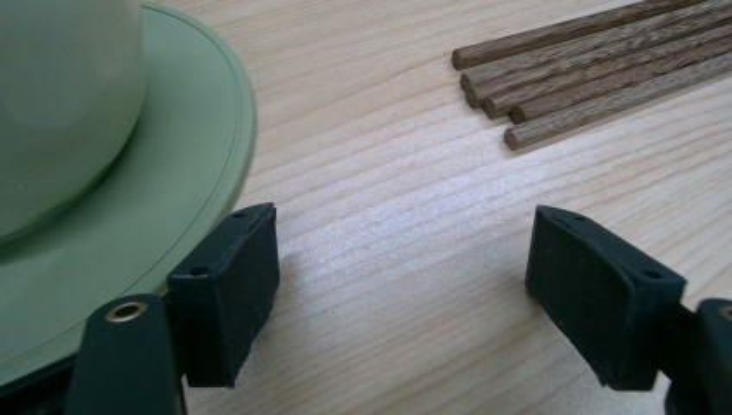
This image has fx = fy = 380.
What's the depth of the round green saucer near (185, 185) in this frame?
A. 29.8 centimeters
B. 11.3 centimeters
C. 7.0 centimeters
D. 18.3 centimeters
B
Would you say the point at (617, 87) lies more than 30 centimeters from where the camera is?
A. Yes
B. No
B
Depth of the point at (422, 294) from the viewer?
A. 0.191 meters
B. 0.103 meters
B
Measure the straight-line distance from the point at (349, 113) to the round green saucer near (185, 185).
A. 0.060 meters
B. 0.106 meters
A
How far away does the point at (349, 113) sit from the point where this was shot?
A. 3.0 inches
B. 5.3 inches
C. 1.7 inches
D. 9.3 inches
B
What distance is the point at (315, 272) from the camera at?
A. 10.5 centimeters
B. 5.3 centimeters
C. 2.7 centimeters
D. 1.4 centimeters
A
